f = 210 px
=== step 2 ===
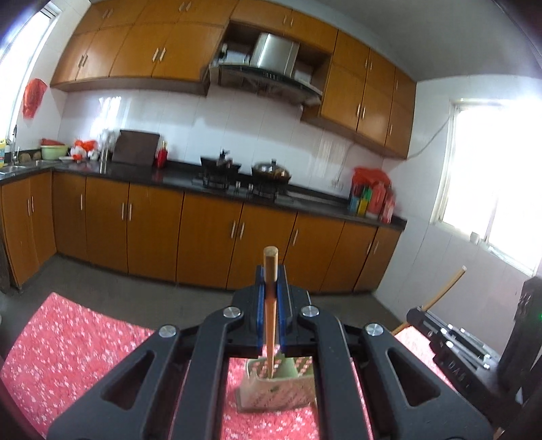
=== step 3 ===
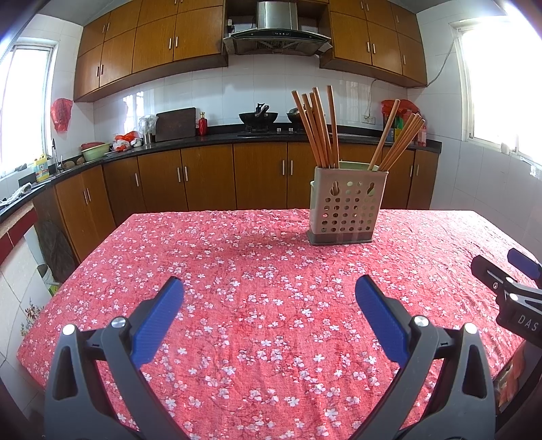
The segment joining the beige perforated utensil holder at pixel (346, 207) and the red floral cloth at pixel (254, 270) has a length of 0.18 m.
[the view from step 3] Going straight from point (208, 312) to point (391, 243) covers 0.35 m.
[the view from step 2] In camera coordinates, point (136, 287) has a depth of 1.19 m.
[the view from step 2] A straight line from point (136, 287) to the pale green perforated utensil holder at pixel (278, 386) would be 1.41 m long.
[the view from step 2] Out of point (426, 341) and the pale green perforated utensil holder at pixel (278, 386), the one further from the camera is point (426, 341).
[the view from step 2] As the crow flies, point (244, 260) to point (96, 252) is 1.13 m.
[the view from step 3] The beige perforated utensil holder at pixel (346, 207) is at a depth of 0.34 m.
